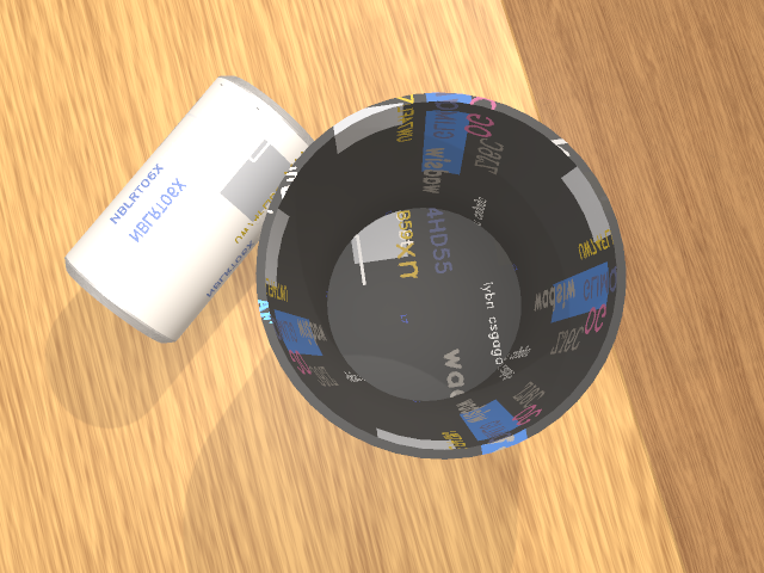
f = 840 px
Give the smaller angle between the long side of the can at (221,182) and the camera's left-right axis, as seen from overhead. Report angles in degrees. approx. 52°
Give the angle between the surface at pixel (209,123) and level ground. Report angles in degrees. approx. 22°
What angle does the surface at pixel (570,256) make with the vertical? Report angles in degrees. approx. 8°
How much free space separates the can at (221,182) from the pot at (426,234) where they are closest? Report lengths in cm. approx. 2.4 cm
